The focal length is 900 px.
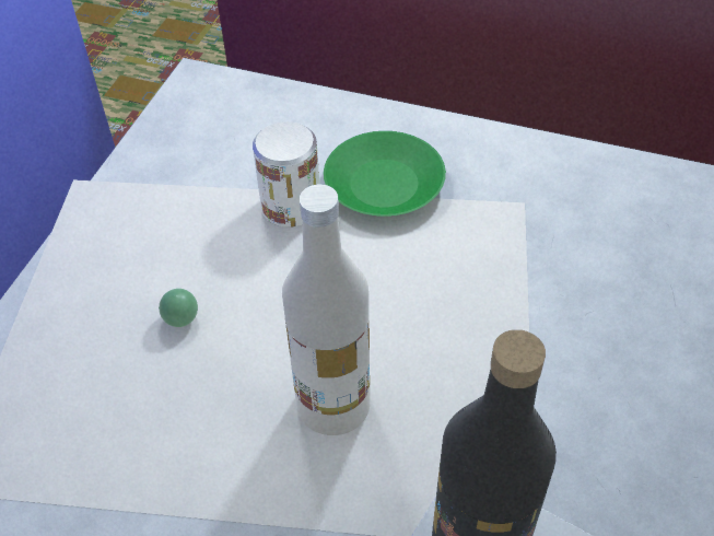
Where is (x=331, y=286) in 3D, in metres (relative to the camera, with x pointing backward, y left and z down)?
(-0.741, 0.021, 0.015)

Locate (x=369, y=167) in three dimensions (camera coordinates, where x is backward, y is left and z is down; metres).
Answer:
(-1.140, -0.015, -0.127)

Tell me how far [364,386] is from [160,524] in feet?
0.767

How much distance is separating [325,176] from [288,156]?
10.9 centimetres

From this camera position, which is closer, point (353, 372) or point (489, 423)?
point (489, 423)

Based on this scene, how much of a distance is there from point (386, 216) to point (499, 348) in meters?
0.548

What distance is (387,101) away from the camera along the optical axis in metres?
1.230

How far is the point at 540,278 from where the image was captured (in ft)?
3.366

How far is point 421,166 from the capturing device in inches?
44.56

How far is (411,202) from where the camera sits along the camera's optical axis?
109.2cm

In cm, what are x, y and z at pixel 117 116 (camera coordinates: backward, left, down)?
(-239.5, 64.8, -41.0)

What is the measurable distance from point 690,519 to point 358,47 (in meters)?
0.830

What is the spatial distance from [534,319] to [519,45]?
46.5cm

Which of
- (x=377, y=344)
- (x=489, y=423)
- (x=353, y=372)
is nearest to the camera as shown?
(x=489, y=423)

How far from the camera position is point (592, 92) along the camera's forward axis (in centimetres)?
128.8

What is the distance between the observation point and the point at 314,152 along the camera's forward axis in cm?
101.5

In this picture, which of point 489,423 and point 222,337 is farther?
point 222,337

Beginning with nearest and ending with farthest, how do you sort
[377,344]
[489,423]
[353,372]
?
[489,423]
[353,372]
[377,344]

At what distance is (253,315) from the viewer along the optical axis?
99.8cm

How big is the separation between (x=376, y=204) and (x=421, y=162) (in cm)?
8.6

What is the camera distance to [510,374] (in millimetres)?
518

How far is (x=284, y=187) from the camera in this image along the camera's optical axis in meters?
1.025

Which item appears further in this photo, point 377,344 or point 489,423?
point 377,344
